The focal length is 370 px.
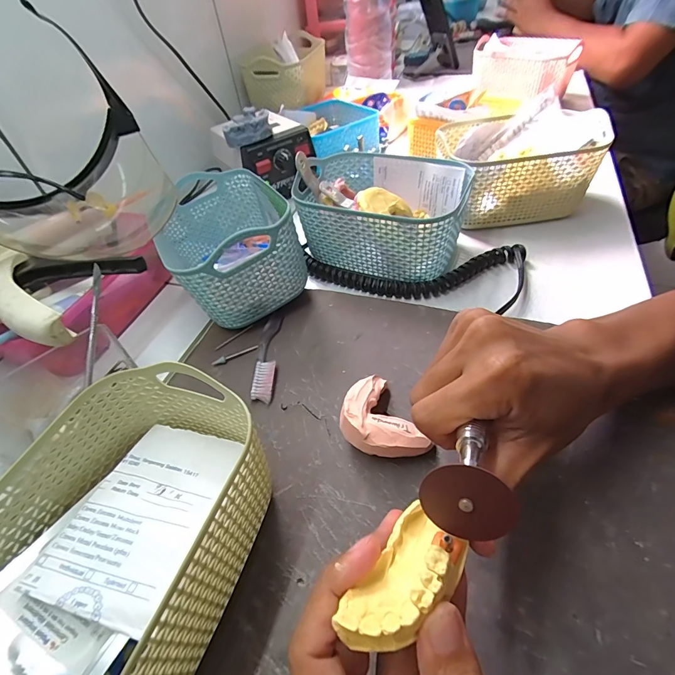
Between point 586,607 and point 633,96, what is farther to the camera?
point 633,96

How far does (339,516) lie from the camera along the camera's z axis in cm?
23.6

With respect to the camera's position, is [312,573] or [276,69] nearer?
[312,573]

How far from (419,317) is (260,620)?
25.6cm

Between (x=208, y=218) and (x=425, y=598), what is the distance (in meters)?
0.415

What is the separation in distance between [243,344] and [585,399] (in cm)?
26.7

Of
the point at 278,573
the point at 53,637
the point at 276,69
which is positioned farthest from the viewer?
the point at 276,69

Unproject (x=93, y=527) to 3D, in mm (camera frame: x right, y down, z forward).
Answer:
(-133, 103, 200)

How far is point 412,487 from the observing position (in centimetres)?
24.3

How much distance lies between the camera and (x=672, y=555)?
20.4cm

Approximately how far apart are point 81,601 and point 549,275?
43.2 centimetres

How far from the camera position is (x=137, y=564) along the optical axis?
0.601ft

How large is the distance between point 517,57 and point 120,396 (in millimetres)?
784

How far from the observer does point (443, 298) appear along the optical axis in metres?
0.362

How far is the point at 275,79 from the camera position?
0.600 meters

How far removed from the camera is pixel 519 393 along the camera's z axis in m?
0.165

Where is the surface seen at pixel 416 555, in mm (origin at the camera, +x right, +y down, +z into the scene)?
(32, 88, 149)

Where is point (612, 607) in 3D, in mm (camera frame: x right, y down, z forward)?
(144, 141, 192)

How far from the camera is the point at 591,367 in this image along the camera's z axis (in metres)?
0.198

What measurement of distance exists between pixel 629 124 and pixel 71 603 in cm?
124.0

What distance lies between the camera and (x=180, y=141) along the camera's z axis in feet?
1.883

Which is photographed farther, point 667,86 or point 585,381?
point 667,86

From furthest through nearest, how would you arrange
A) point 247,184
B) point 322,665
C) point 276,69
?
point 276,69 > point 247,184 > point 322,665
